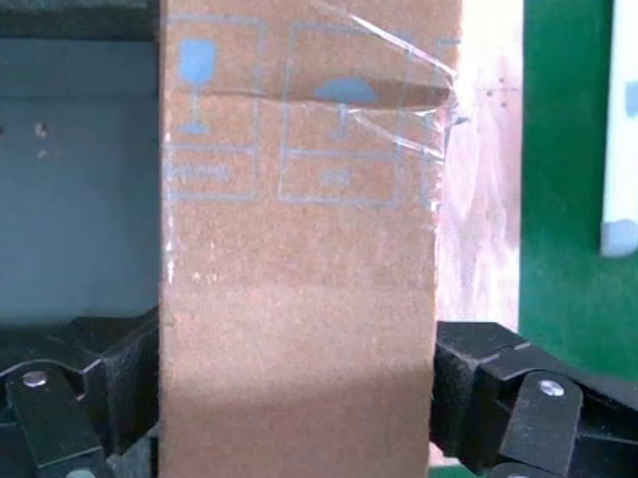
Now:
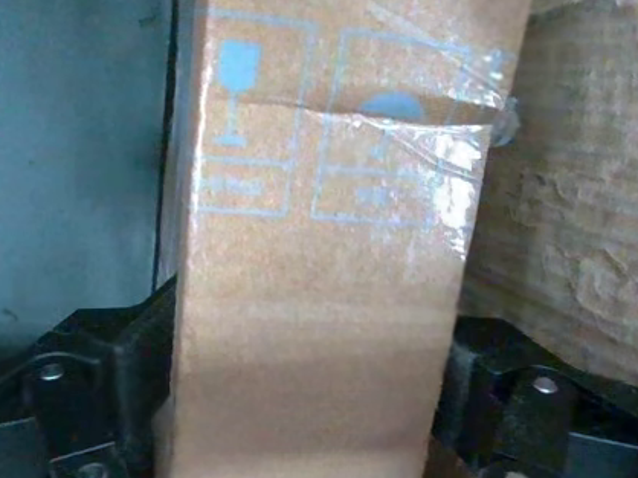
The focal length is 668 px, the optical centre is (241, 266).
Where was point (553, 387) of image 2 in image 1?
on the gripper
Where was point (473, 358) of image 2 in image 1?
on the gripper
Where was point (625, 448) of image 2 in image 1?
on the gripper
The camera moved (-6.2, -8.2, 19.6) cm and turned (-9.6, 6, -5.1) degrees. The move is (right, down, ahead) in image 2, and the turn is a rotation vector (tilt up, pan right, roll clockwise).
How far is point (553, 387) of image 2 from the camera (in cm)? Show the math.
Match in image 1: it moves with the camera, so can't triangulate
Depth by eye ≈ 11.1 cm
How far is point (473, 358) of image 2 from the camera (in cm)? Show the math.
Match in image 1: it moves with the camera, so can't triangulate
Depth by eye ≈ 12.3 cm
